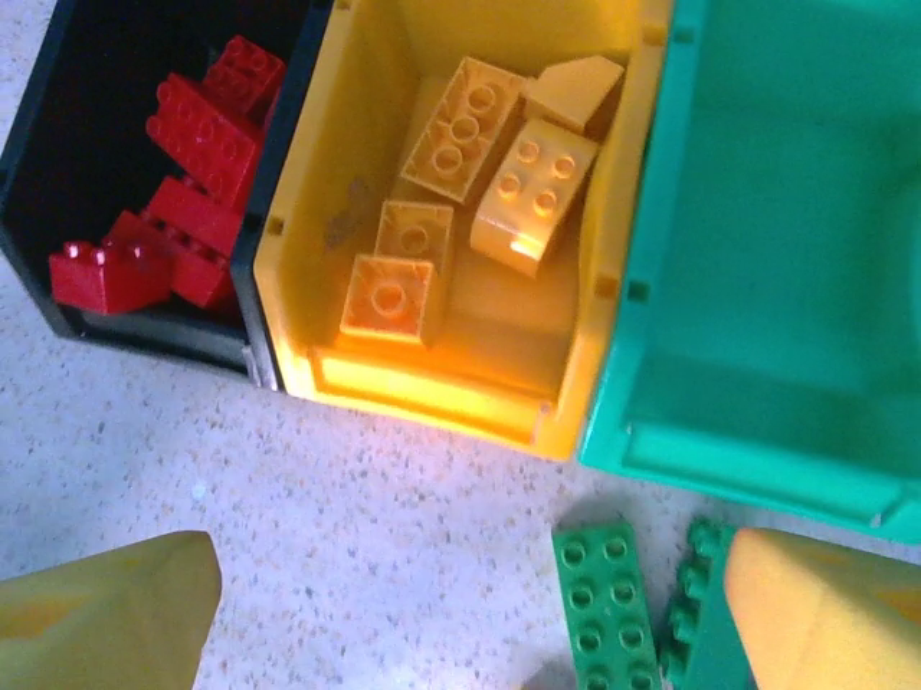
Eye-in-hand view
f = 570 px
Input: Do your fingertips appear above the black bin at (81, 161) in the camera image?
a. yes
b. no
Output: b.
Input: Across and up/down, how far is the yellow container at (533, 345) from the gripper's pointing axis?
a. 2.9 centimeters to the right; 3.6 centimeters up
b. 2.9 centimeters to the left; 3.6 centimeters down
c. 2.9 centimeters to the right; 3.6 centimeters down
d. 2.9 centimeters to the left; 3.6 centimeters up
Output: c.
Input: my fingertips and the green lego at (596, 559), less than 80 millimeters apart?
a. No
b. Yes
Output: a.
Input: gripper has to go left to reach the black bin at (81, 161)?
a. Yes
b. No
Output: a.
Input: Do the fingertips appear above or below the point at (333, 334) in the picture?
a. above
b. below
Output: b.
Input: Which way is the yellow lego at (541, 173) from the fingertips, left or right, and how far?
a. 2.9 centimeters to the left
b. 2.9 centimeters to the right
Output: b.
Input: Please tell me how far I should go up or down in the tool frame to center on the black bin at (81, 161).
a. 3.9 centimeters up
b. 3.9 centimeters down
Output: a.
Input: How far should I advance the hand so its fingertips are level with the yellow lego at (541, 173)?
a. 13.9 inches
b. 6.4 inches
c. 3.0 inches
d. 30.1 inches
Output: b.
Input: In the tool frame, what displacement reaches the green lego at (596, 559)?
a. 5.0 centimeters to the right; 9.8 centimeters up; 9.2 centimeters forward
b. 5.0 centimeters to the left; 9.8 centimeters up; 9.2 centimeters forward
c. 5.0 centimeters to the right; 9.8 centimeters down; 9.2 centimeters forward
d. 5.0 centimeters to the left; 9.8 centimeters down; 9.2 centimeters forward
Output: c.
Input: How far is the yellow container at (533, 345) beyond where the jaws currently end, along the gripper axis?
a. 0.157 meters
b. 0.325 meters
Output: a.
